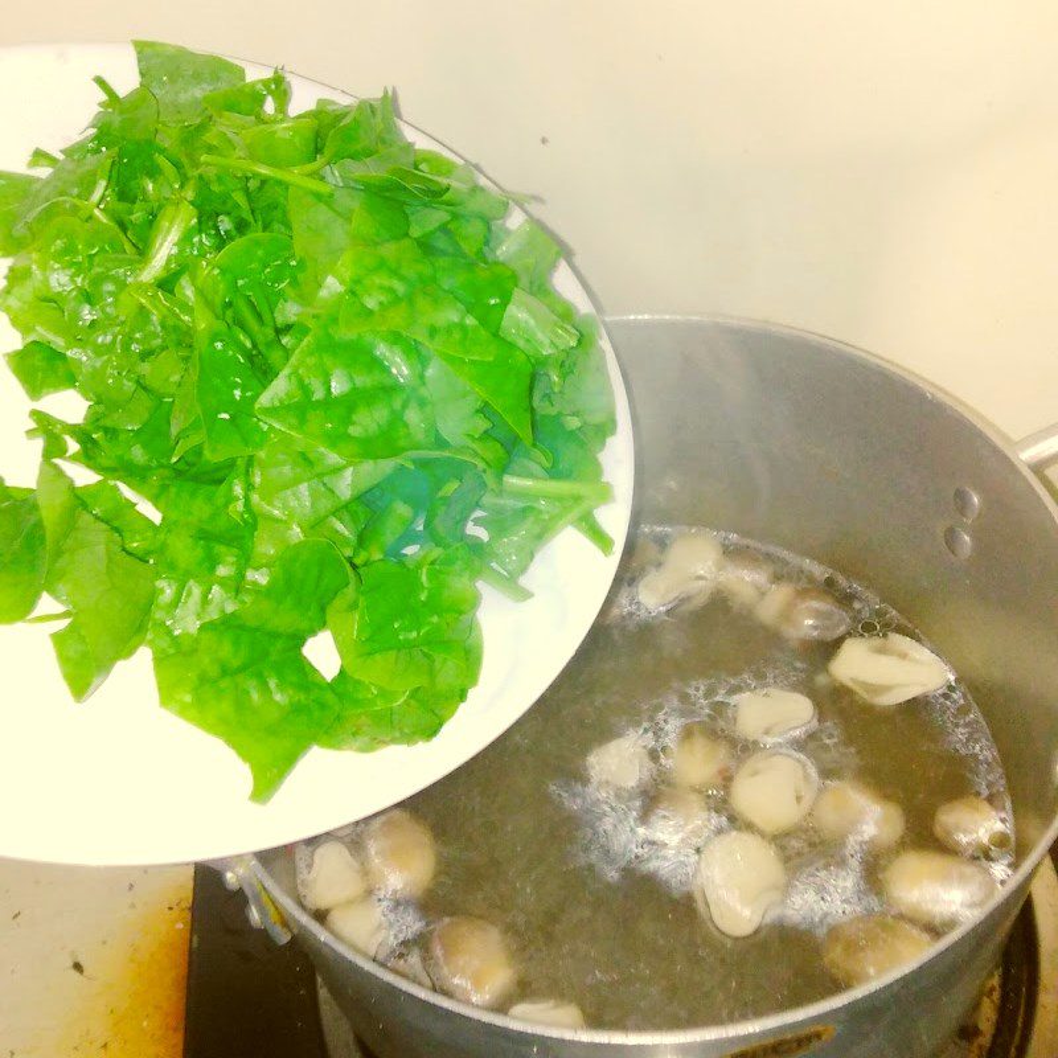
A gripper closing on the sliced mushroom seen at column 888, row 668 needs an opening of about 21 millimeters.
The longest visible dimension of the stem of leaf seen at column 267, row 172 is 30 millimeters.
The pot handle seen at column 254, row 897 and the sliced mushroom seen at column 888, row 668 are 189 millimeters apart.
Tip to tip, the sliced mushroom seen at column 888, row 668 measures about 35 millimeters.
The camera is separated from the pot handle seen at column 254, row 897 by 418 millimeters.
